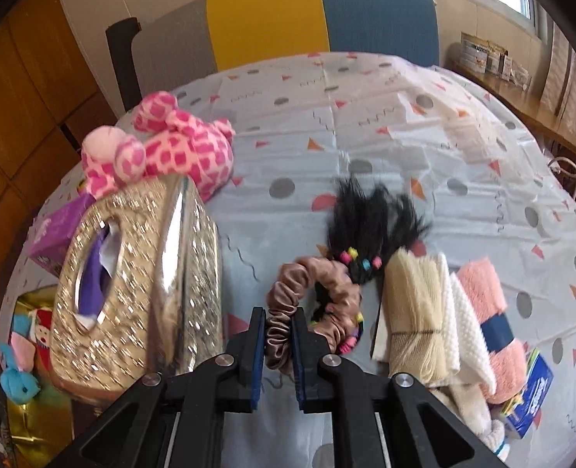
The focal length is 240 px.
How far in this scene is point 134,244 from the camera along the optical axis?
0.405 feet

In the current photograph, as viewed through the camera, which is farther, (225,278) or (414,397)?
(225,278)

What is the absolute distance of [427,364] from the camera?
11.7 cm

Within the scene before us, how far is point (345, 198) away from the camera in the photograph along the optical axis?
0.23 metres

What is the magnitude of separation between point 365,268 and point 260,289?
0.09 meters

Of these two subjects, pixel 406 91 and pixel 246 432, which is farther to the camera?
pixel 406 91

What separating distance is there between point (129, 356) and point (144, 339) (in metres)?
0.01

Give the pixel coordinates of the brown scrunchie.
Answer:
(313,298)

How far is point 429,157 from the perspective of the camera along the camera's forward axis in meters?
0.26

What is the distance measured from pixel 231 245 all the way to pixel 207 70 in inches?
29.79

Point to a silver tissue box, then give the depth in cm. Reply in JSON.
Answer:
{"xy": [139, 282], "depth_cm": 10.9}

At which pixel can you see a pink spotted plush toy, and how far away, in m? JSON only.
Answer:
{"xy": [170, 155], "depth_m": 0.221}

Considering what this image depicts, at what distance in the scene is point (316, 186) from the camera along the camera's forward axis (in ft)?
0.89

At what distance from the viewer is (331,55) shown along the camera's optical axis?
51.2 centimetres

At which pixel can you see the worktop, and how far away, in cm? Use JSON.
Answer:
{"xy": [360, 135], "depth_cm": 31.4}

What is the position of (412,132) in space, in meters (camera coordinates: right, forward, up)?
(0.179, 0.287, 0.148)

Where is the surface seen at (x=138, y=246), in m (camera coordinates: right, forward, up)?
(-0.089, 0.123, -0.006)

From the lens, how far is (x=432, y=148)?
271mm

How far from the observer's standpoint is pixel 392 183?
25.5cm

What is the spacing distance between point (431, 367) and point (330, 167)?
0.24 meters
